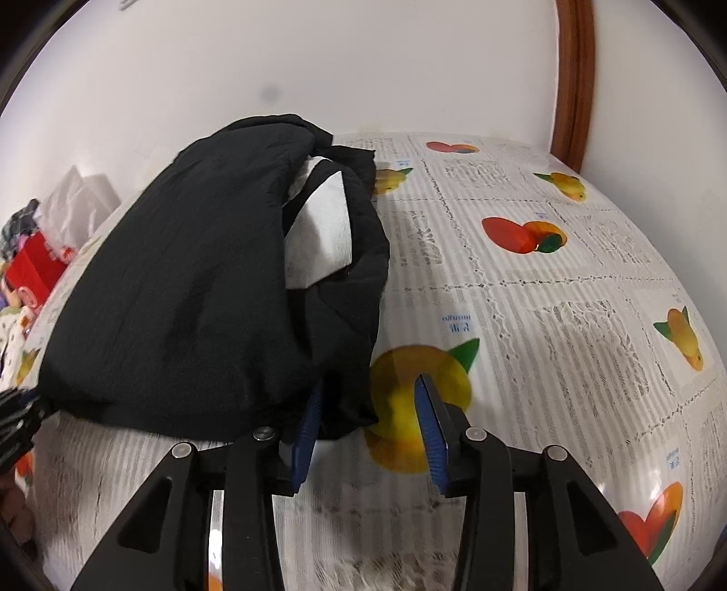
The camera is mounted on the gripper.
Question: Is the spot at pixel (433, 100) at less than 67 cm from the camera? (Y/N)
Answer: Y

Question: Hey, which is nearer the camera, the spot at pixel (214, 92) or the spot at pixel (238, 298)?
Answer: spot at pixel (238, 298)

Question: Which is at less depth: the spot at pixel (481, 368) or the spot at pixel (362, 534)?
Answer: spot at pixel (362, 534)

